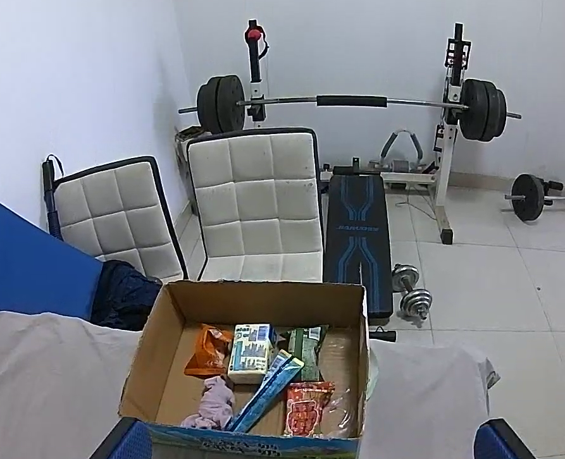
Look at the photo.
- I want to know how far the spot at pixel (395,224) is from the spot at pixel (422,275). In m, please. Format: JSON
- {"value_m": 0.40}
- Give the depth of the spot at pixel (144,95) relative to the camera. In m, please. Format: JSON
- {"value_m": 1.70}
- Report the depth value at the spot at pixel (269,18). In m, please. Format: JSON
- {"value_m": 1.86}
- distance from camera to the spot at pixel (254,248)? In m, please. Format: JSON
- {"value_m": 1.26}
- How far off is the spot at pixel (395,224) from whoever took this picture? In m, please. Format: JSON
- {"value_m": 2.02}
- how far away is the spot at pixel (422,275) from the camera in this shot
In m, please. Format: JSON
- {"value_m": 1.70}
